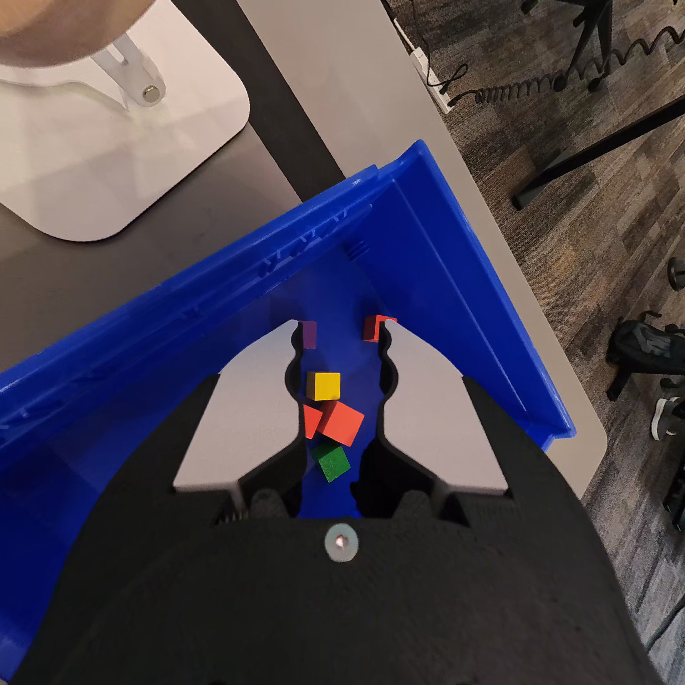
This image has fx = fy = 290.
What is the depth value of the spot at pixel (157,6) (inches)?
approximately 7.5 in

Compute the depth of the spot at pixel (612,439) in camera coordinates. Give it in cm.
approximately 172.5 cm

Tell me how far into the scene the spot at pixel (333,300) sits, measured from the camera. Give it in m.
approximately 0.237 m

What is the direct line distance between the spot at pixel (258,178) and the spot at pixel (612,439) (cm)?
approximately 236.6 cm

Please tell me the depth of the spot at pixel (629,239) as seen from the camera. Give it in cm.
approximately 187.0 cm

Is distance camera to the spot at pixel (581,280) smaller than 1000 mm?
no

